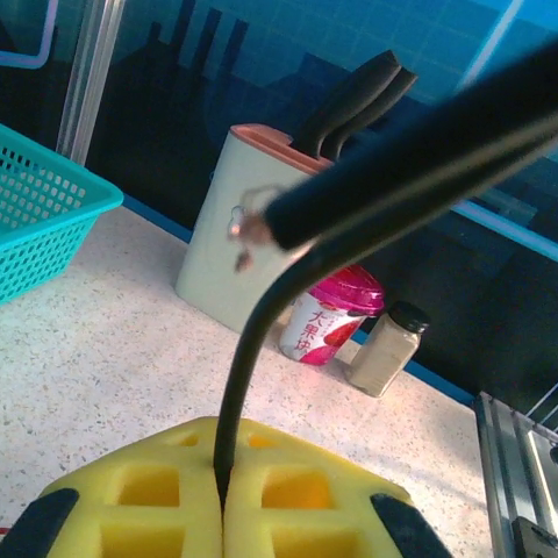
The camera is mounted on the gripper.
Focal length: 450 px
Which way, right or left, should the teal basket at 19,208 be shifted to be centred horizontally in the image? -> right
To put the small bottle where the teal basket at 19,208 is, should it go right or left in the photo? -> left
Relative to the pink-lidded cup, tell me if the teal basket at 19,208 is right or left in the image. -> left
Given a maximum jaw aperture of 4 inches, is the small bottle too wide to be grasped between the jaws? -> No
